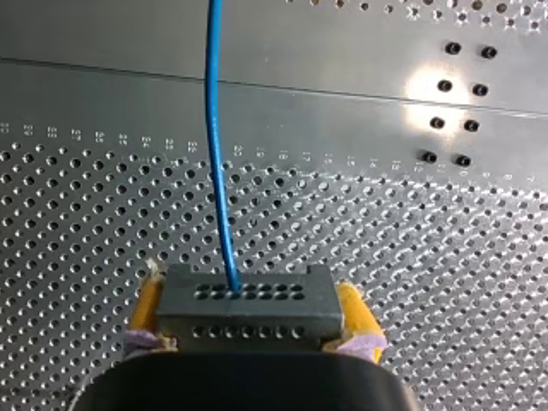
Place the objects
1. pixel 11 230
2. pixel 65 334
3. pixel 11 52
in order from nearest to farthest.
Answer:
1. pixel 11 52
2. pixel 11 230
3. pixel 65 334

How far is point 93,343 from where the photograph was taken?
0.49 meters

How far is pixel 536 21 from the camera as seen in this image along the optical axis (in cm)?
43.5

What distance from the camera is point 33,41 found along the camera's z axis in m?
0.41

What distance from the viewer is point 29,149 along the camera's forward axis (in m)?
0.44

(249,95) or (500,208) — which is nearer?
(249,95)

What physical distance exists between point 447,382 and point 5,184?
0.46m

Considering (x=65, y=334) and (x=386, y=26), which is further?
(x=65, y=334)

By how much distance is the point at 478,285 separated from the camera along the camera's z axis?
1.646 ft

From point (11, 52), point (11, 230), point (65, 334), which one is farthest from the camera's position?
point (65, 334)

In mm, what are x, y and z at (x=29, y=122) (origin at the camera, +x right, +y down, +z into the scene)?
(-207, -71, 430)

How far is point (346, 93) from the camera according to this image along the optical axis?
44.1 cm

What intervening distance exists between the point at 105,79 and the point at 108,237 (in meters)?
0.14

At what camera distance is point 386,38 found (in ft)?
1.41

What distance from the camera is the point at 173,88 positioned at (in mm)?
430

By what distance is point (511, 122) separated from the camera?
1.500ft

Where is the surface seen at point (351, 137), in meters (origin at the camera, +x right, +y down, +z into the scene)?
(0.067, -0.058, 0.452)

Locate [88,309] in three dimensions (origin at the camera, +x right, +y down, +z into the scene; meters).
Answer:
(-0.177, 0.099, 0.482)

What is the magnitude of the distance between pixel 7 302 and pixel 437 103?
1.411 ft

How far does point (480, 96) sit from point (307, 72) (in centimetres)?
14.7

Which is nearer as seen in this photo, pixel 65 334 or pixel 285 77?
pixel 285 77

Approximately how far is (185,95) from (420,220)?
0.777 feet

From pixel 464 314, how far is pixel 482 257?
5.9 cm
